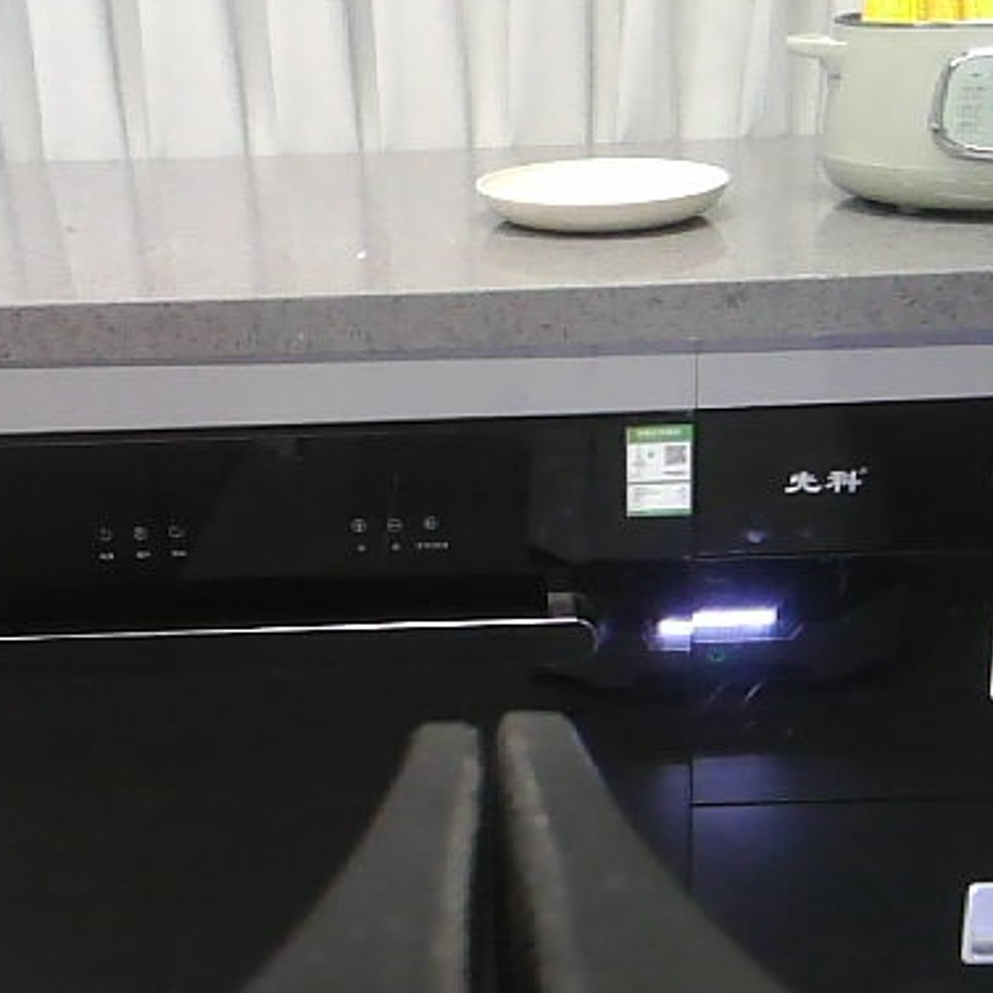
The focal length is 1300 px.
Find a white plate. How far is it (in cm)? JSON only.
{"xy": [541, 204], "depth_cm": 93.7}
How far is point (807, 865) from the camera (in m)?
0.995
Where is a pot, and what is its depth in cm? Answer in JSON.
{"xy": [954, 114], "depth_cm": 88.9}
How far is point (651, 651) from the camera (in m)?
0.923
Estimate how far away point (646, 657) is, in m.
0.925
